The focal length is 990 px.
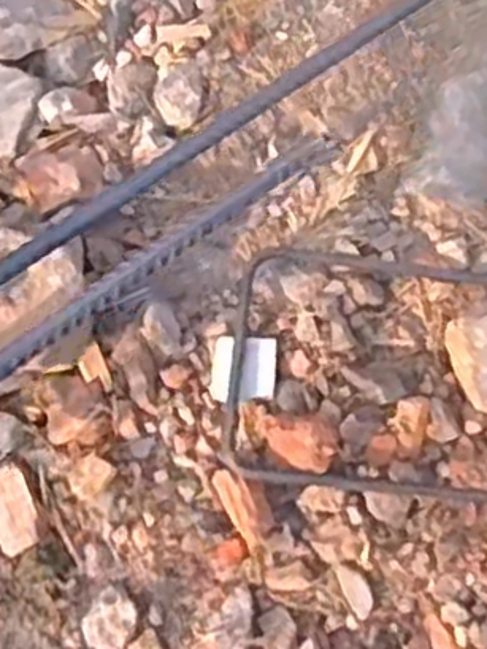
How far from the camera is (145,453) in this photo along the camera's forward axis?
0.579 meters

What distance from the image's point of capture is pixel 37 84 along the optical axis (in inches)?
23.94

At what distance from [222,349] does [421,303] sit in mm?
121

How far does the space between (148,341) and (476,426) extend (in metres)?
0.195

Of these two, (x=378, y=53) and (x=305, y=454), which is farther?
(x=378, y=53)

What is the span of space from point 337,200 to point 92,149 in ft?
0.511

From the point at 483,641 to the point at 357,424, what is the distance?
0.428 feet

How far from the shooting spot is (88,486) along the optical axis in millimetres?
567

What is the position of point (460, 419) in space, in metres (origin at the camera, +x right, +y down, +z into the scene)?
(0.125, 0.053, 0.585)

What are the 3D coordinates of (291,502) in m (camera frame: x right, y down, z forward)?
(0.027, 0.098, 0.576)

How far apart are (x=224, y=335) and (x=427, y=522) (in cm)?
15.5

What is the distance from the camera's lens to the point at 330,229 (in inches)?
23.51

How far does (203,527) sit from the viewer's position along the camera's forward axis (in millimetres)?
574

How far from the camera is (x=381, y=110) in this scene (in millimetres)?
613

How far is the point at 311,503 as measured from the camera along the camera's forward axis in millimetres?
574

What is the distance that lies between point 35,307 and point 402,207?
226mm

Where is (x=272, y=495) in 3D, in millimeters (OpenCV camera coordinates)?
(16, 95, 578)

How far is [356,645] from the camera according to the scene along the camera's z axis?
0.567 metres

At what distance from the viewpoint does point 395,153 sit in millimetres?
607
